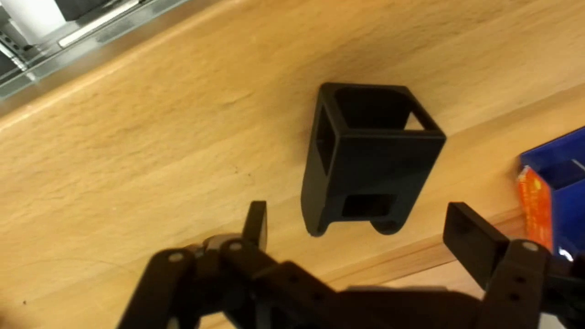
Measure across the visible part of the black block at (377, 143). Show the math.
Real size ≈ 6.5 cm
Endpoints: (364, 221), (387, 85)
Size in the image = √((387 − 364)² + (221 − 85)²) = 138 px
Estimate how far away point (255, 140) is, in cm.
17.7
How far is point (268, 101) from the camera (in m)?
0.16
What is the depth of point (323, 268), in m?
0.27
